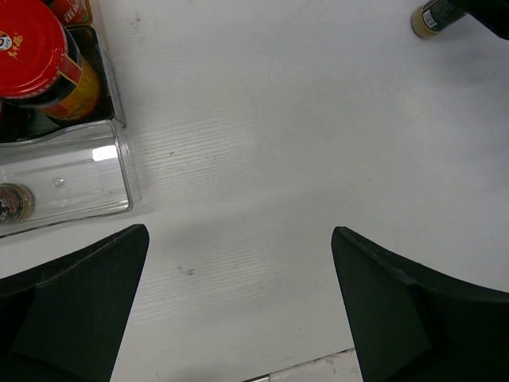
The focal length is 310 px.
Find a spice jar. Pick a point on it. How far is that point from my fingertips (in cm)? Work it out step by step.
Where the fingertips would meet: pixel (239, 231), depth ≈ 14.9 cm
Spice jar: pixel (12, 205), depth ≈ 27.8 cm
Ahead = object depth - fingertip depth = 27.8 - 14.9 = 12.9 cm
Right of the fingertips ≈ -21.1 cm
Down from the fingertips ≈ -0.8 cm
Distance = √(ahead² + right² + down²) = √(12.9² + (-21.1)² + (-0.8)²) = 24.7 cm
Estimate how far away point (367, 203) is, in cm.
36.9
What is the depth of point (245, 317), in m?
0.348
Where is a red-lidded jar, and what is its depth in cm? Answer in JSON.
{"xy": [31, 48], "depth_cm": 18.4}
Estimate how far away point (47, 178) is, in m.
0.312
